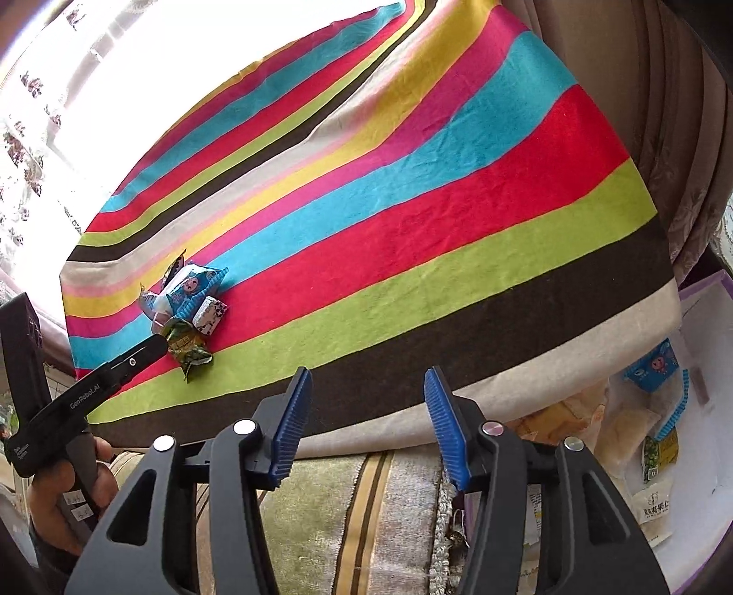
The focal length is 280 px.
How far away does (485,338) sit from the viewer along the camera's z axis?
0.481ft

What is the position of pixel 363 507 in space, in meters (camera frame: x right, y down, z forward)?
(-0.002, 0.103, 0.116)

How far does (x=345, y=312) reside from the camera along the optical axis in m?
0.192

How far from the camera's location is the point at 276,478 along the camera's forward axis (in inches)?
2.42

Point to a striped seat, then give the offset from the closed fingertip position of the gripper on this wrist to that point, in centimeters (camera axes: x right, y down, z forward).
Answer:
(366, 503), offset (-0.2, 6.5, -1.2)

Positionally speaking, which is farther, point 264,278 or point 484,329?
point 264,278

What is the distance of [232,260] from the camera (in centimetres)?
28.7

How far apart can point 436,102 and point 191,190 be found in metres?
0.452

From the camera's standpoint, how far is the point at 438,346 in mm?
155

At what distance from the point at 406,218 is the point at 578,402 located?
0.208m

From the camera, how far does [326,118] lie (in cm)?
33.6

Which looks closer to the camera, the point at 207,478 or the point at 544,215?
the point at 207,478

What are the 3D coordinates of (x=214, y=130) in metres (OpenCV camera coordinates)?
(-0.314, -0.355, 0.433)

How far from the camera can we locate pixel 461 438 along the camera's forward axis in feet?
0.239

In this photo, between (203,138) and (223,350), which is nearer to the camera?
(223,350)

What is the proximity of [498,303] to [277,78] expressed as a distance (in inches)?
21.61

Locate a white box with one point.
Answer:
(701,301)

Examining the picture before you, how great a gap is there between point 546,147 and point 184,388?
387 millimetres

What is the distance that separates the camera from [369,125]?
0.926 feet
